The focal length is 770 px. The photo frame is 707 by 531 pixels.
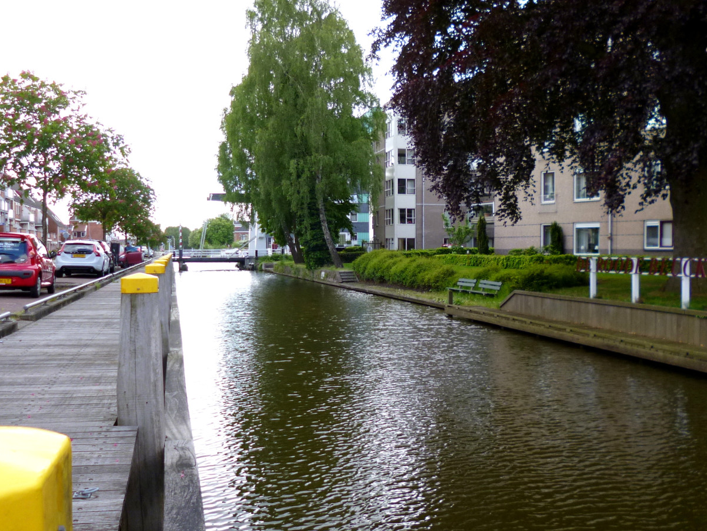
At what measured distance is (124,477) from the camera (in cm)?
434

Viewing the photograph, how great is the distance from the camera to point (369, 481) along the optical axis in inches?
252

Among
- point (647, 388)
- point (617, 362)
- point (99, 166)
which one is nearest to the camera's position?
point (647, 388)

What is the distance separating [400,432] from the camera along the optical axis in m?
7.97

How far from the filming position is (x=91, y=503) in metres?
3.94

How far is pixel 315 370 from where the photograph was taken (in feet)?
38.6

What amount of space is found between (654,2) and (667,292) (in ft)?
19.3

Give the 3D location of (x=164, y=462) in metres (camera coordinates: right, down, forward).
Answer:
(-1.21, 1.26, 4.89)

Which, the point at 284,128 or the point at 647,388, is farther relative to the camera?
the point at 284,128

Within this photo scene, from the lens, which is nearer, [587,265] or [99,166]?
[587,265]

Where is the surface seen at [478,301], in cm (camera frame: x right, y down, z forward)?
(352, 102, 2175)

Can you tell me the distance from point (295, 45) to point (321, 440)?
3314 centimetres

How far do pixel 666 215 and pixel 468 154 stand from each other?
18123 millimetres

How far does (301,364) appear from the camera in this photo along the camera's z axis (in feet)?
40.6

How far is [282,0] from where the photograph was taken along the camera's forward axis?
3888cm

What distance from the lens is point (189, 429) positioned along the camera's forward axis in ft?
18.5

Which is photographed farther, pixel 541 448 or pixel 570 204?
pixel 570 204

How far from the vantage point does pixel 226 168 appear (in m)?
46.1

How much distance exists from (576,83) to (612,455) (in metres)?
8.92

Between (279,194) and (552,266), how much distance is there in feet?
72.5

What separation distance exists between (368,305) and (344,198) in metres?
17.1

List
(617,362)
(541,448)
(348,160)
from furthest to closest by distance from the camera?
(348,160) → (617,362) → (541,448)

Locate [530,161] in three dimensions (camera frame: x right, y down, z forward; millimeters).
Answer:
(3980, -2327, 17440)
